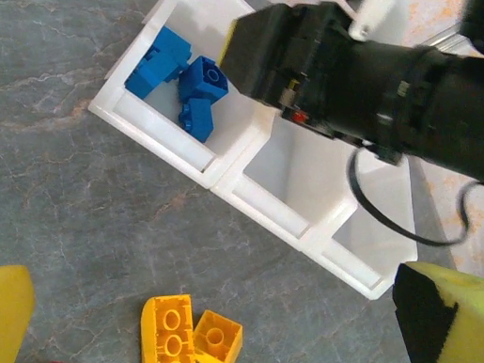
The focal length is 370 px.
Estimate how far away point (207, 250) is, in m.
0.325
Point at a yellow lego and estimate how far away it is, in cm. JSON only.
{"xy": [167, 325], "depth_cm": 25.9}
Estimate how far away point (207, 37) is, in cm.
40.6
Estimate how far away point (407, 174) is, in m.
0.456
